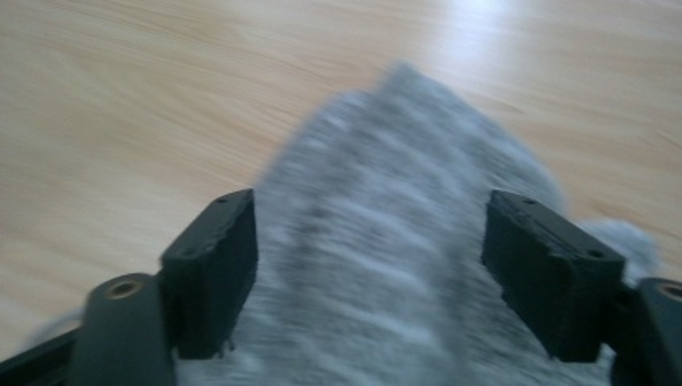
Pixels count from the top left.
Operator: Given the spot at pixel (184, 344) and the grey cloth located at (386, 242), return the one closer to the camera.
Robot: the spot at pixel (184, 344)
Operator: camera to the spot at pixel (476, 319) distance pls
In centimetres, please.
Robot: 11.2 cm
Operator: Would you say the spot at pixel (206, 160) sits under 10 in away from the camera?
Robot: yep
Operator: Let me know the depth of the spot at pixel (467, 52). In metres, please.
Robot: 0.223 m
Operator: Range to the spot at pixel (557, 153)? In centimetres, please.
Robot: 17.8 cm
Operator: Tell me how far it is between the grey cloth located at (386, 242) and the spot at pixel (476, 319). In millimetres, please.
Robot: 41 mm
